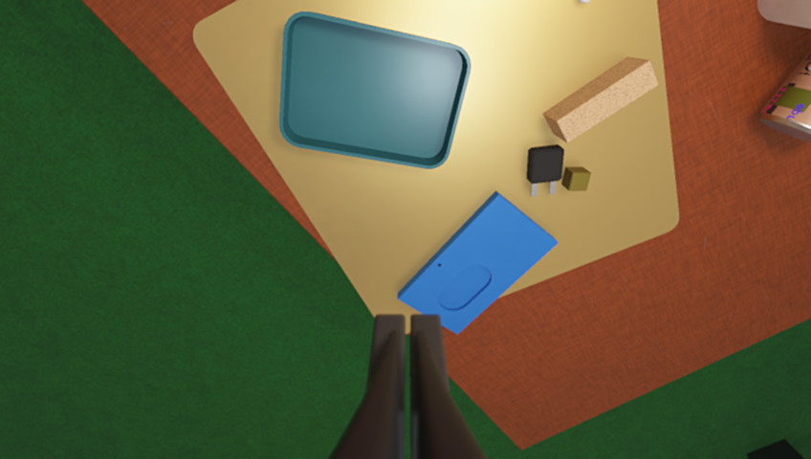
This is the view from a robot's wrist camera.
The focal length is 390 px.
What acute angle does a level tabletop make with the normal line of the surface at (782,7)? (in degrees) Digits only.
8
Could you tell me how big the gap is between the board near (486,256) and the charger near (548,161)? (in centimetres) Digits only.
2.1
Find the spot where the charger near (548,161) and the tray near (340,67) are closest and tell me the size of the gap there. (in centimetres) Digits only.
9.3
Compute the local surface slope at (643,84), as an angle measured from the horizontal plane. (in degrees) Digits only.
0
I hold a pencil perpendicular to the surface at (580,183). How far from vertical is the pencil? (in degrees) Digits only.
0
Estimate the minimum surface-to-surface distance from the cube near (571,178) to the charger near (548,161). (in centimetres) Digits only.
0.8
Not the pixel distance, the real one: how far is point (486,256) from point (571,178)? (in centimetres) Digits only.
13.7
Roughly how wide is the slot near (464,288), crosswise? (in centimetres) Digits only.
4.6
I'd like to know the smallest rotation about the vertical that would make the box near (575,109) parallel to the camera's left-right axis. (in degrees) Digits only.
35
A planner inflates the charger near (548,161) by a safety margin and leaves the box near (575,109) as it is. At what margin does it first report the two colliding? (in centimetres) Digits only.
1.2
